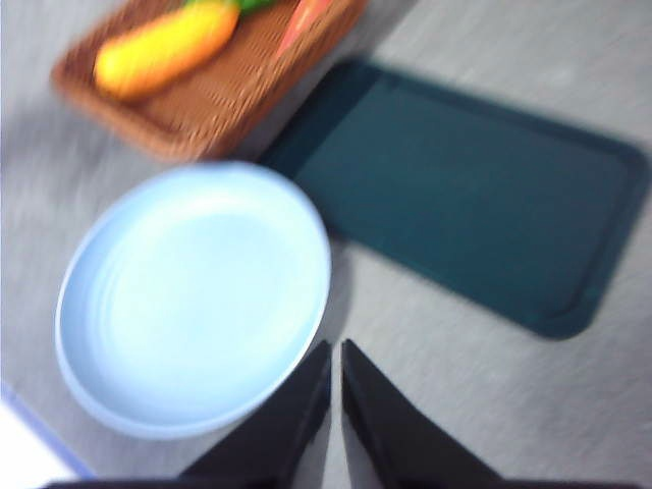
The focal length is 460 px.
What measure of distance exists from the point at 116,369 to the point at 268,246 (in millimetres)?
135

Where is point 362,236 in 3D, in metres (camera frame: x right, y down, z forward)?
(0.021, -0.005, 0.338)

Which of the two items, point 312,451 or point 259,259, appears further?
point 259,259

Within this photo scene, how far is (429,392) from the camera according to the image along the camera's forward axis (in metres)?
0.283

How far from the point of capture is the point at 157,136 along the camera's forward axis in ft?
1.103

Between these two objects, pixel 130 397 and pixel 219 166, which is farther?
pixel 219 166

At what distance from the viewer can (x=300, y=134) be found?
392 mm

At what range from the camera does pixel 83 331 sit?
13.27 inches

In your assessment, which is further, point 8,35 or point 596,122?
point 8,35

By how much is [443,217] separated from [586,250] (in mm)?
94

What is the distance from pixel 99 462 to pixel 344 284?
0.199 m

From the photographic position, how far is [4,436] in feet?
1.052

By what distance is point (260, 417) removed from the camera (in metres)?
0.081

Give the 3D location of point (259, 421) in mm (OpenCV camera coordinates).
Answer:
(-13, 31, 80)

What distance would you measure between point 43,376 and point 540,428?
0.338 meters

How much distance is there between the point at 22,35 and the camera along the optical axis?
537mm

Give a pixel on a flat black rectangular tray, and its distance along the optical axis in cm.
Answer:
(479,194), 33.6 cm

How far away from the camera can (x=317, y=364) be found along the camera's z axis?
0.103 meters
